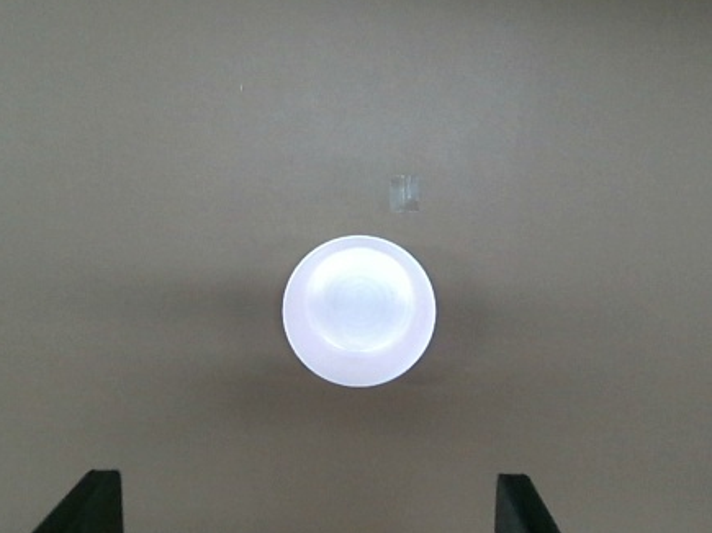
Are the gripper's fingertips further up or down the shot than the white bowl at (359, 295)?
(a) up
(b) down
b

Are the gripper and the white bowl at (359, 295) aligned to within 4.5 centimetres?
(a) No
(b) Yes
b

